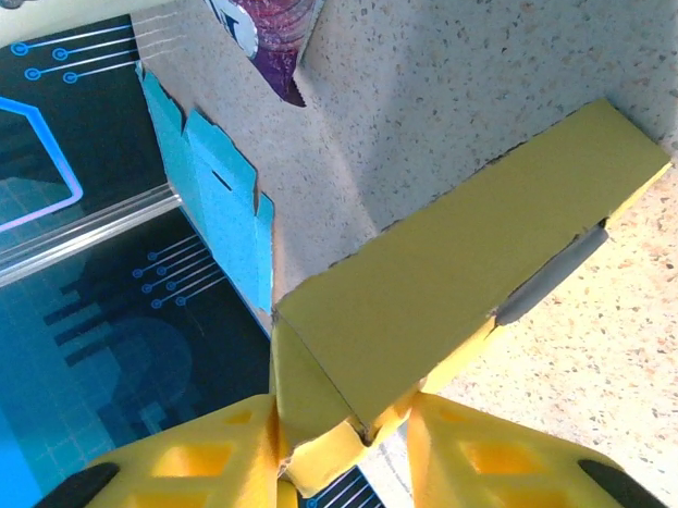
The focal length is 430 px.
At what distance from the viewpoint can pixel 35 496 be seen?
630mm

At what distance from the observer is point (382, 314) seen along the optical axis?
3.59 inches

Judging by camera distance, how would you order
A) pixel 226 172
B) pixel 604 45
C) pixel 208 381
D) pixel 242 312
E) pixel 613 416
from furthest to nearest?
pixel 242 312 → pixel 208 381 → pixel 226 172 → pixel 613 416 → pixel 604 45

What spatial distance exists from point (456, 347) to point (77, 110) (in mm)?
702

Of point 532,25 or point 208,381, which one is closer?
point 532,25

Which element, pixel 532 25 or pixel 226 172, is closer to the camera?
pixel 532 25

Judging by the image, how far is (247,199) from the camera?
0.456 m

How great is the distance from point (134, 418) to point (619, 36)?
0.792 m

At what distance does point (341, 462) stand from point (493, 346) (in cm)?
18.6

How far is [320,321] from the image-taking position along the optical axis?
0.293 ft

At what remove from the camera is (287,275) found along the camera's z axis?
50.4 centimetres

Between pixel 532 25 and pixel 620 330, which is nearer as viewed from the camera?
pixel 532 25

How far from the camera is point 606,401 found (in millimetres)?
203

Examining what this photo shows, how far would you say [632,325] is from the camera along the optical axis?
0.569 feet

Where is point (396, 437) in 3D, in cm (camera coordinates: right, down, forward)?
(6.5, 20.7, 47.4)

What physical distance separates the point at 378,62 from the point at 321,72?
0.177ft

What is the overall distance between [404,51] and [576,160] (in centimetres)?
11.2

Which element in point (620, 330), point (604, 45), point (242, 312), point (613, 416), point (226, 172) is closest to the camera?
point (604, 45)

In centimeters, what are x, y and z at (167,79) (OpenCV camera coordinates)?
(-21.0, -21.3, 52.1)

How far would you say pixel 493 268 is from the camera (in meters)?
0.100

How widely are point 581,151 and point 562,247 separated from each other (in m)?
0.038

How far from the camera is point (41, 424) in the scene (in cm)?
67.0

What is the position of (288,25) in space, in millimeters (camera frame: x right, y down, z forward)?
(-27, -121, 226)
